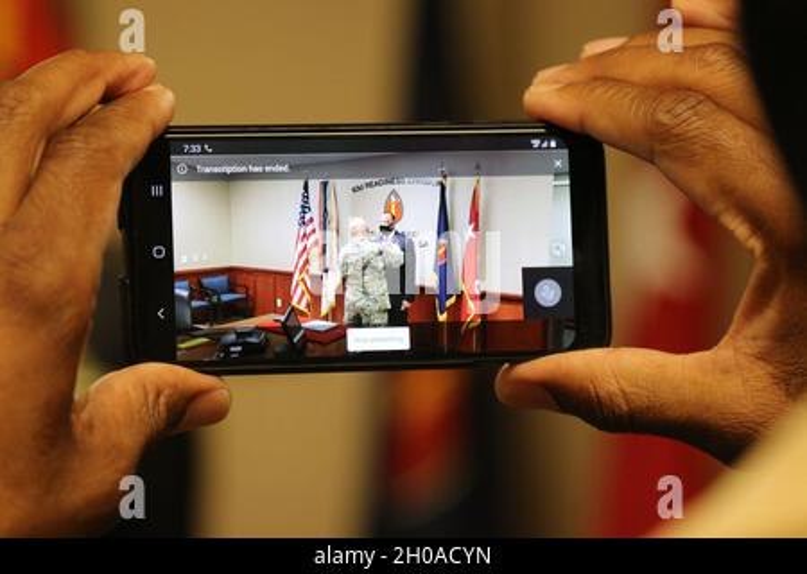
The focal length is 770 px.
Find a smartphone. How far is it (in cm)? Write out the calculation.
Pixel: (363, 246)
Endpoints: (126, 253), (607, 239)
Apparent span = sqrt((607 - 126)^2 + (253 - 239)^2) = 481 px
True span: about 15.6 cm
Distance from the camera = focal length * true span / apparent span = 770 * 15.6 / 481 = 25.0 cm
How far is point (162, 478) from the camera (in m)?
0.301
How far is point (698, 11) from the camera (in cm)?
28.0
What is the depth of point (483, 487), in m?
0.319
